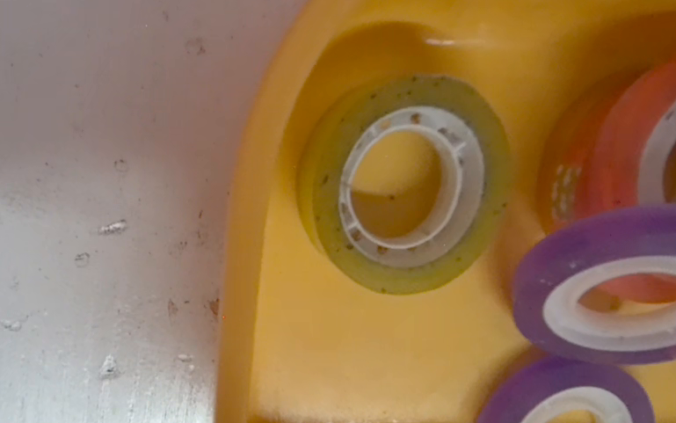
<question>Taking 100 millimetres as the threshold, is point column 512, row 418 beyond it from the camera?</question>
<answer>Yes</answer>
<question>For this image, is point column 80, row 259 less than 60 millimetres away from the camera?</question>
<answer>No</answer>
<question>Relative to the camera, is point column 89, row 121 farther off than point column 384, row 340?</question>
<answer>No</answer>
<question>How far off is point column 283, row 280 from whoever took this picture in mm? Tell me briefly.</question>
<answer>Roughly 163 millimetres from the viewpoint.</answer>
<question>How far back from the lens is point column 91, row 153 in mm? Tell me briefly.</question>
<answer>Approximately 144 millimetres.</answer>
